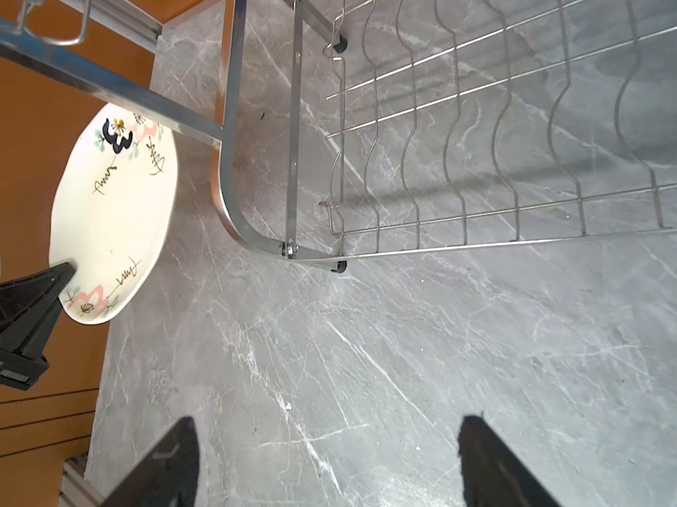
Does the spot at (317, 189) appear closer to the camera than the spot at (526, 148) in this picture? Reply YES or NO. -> NO
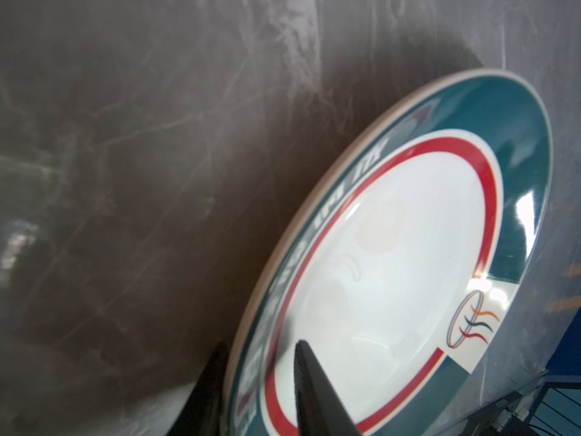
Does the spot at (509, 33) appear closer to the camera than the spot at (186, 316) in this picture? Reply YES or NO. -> NO
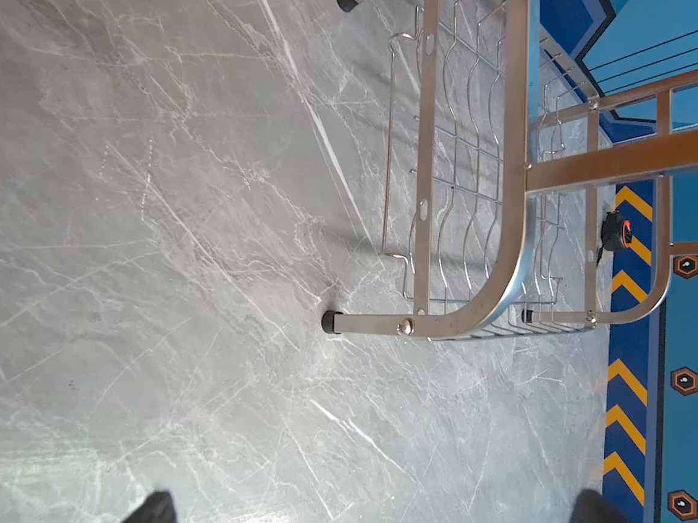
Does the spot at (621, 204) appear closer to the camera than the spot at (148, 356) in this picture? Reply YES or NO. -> NO
